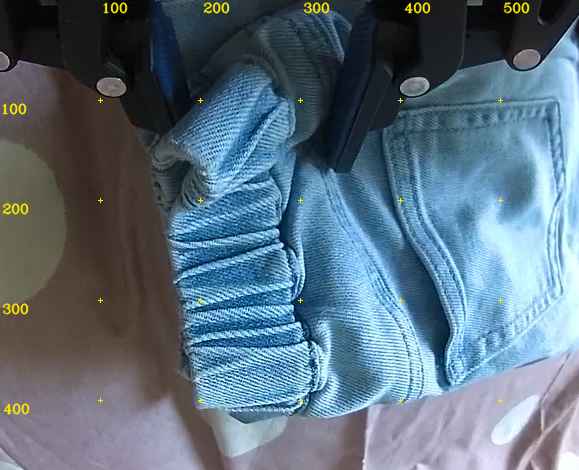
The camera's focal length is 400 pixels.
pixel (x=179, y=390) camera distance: 20.1 centimetres
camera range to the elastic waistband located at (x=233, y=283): 10.1 centimetres
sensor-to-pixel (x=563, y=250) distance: 16.6 centimetres
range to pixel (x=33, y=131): 12.6 centimetres
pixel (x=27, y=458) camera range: 17.5 centimetres
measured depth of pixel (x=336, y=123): 10.0 centimetres
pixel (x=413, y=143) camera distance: 12.4 centimetres
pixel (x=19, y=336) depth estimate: 14.5 centimetres
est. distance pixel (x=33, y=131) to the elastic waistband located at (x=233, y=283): 10.3 centimetres
